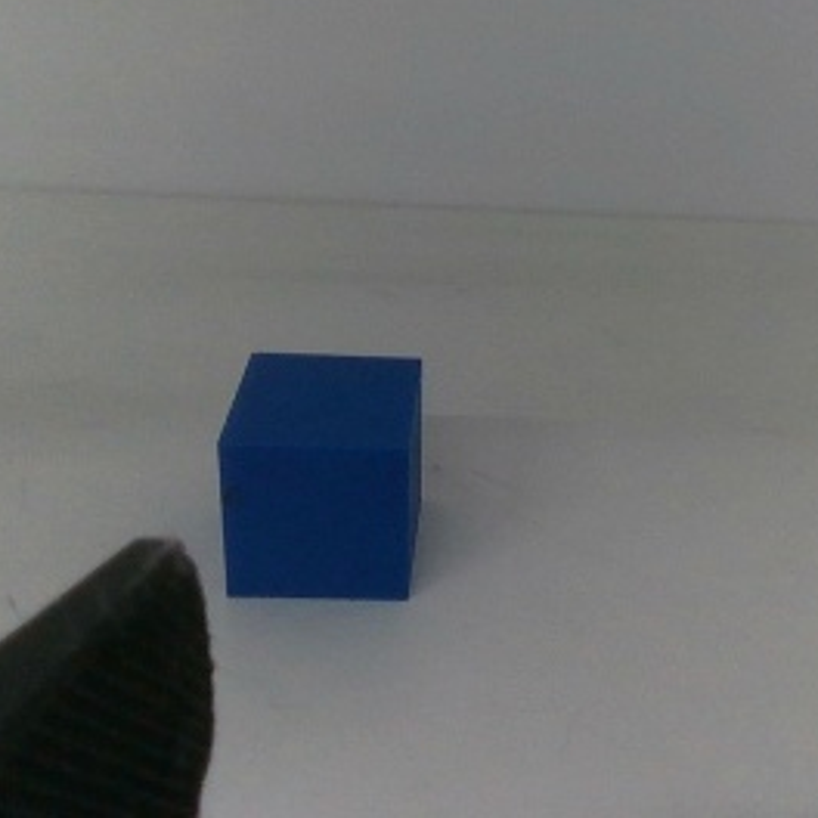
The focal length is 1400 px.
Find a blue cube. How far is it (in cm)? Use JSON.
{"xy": [323, 432], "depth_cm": 37.7}
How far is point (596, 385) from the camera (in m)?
0.516
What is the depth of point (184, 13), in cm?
62.6
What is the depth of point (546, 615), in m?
0.390
